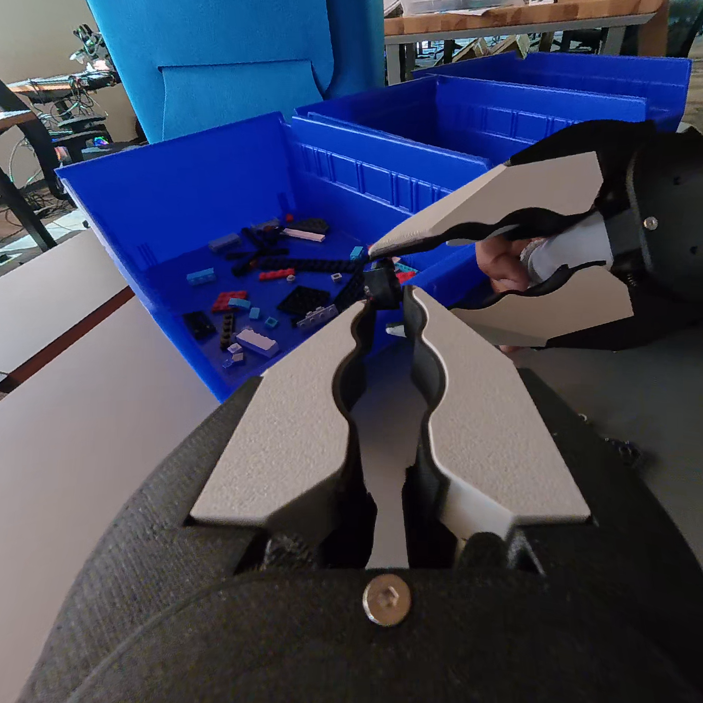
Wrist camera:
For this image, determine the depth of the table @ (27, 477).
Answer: 0.242 m
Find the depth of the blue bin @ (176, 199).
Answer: 0.391 m
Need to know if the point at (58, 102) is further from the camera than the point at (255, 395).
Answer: yes
